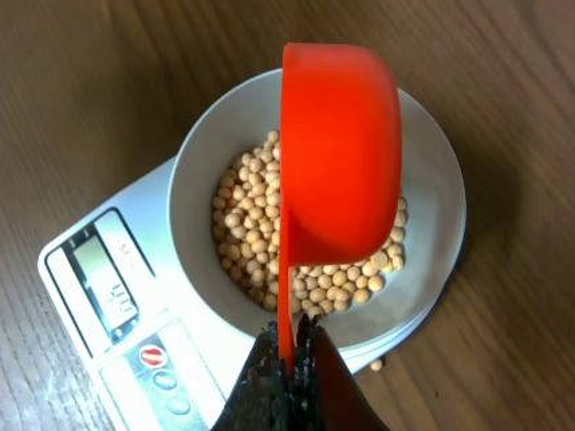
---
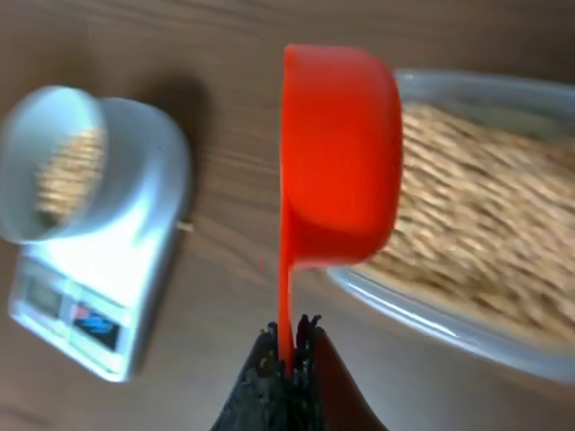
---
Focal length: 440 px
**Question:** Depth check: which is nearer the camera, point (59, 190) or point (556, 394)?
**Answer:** point (556, 394)

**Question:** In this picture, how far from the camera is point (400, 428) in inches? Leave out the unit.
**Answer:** 10.1

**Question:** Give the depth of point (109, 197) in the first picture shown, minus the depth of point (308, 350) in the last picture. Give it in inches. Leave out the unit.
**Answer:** 7.5

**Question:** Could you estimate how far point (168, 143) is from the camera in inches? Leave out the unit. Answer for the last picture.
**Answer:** 13.4

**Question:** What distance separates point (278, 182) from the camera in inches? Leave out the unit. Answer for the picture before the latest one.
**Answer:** 8.1

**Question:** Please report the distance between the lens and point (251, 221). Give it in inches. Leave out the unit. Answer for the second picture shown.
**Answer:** 12.9

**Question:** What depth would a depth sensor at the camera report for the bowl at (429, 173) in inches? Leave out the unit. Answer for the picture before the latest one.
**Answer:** 7.4

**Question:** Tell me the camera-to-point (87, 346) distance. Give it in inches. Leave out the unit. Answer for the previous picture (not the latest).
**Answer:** 9.3

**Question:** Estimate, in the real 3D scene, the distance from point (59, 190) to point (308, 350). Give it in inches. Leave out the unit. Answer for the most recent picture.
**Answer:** 13.0

